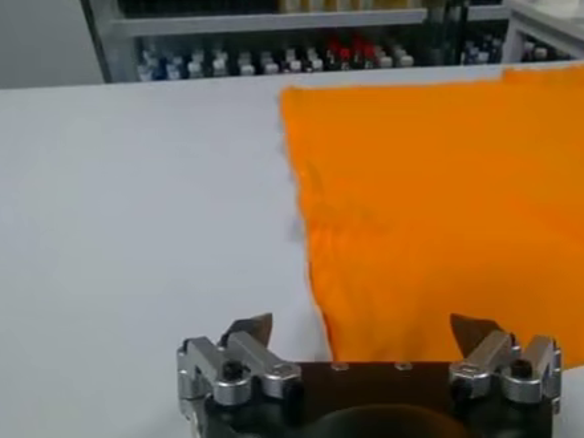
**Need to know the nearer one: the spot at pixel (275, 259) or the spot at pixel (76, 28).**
spot at pixel (275, 259)

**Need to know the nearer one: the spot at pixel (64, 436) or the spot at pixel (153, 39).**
spot at pixel (64, 436)

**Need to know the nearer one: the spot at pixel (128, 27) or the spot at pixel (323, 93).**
spot at pixel (323, 93)

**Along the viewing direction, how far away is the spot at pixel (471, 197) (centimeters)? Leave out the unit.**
37.0

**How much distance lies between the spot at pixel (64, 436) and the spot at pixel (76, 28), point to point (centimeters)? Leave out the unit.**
182.1

